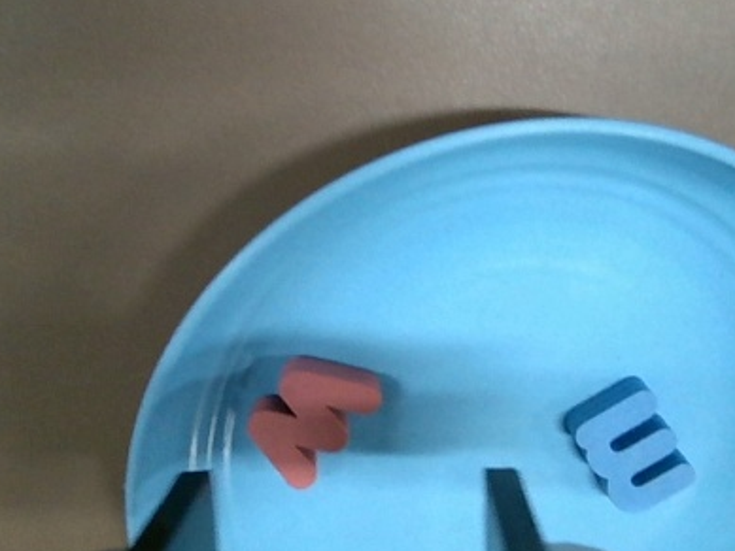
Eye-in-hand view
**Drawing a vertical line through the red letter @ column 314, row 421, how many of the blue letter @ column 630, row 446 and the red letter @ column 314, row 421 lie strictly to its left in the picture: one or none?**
None

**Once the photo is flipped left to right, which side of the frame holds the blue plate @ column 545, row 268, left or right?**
Left

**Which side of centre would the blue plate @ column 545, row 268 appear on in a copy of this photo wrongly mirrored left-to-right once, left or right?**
Left

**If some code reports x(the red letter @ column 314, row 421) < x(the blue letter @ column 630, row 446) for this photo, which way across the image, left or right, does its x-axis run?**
Right

